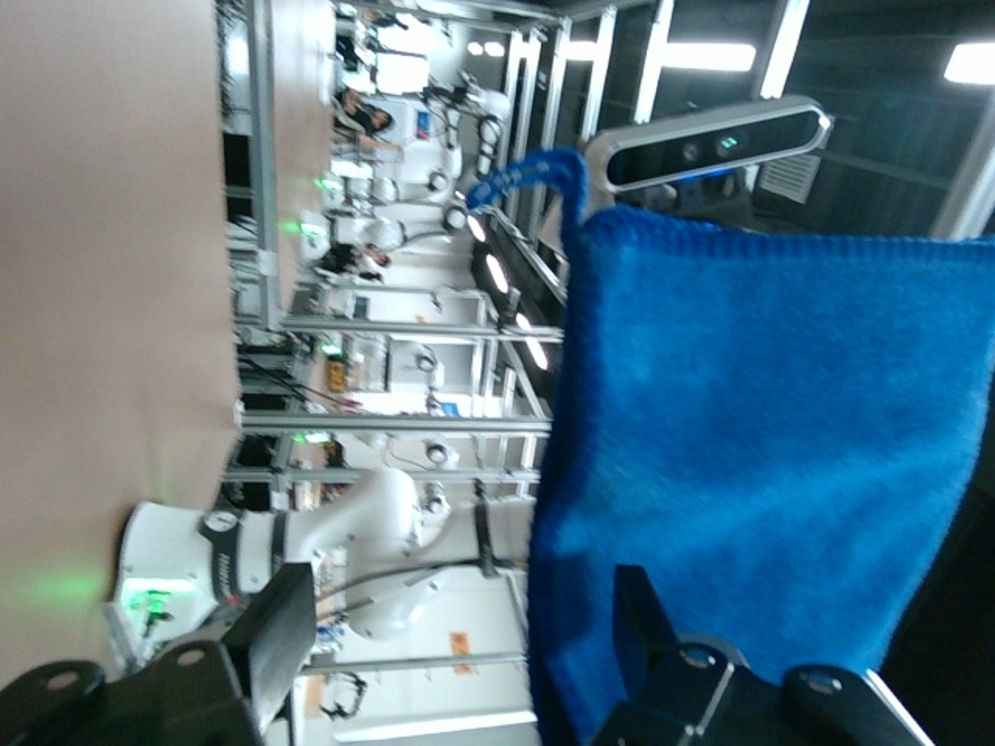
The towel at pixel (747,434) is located 3.5 in from the end effector's fingertips.
